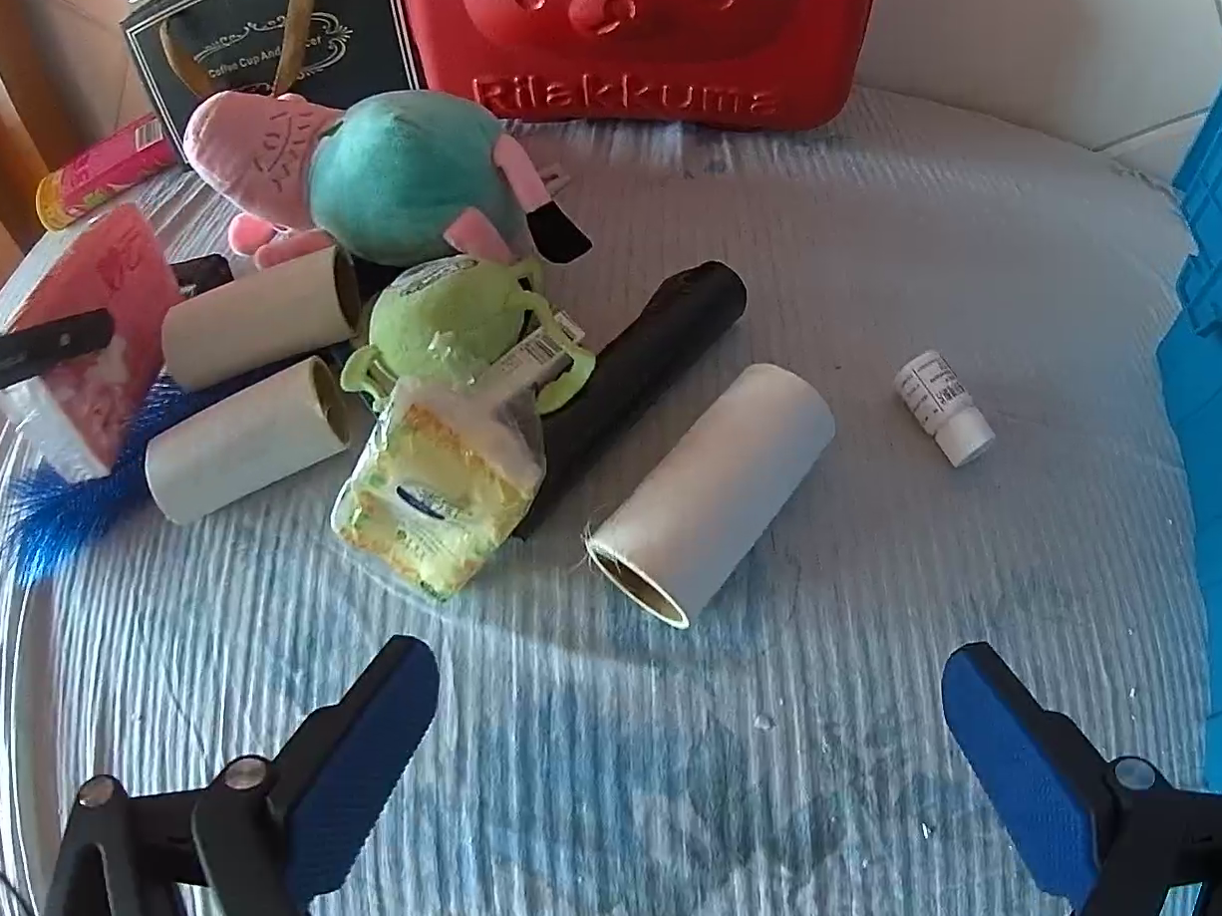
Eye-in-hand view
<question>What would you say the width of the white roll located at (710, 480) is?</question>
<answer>45 millimetres</answer>
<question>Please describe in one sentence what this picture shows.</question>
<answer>A two-fingered gripper with blue pads is positioned before an assortment of items, including cardboard tubes, a plush toy, a yellow packet and a small white bottle.</answer>
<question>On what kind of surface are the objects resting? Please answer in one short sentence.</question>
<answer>The objects are resting on a surface covered with a wrinkled, pale cloth or sheet that has bluish patches.</answer>
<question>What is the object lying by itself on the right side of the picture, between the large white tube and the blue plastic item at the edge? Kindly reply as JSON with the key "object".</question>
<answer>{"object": "small white bottle with a printed label"}</answer>
